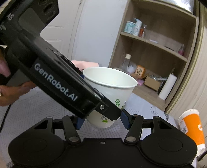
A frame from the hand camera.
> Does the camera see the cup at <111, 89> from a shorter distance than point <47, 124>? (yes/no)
No
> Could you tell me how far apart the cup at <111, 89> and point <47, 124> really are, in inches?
2.7
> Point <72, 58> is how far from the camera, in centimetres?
137.9
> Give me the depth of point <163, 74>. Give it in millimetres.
682
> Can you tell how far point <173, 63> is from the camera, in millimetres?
604
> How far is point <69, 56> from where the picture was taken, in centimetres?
132.3
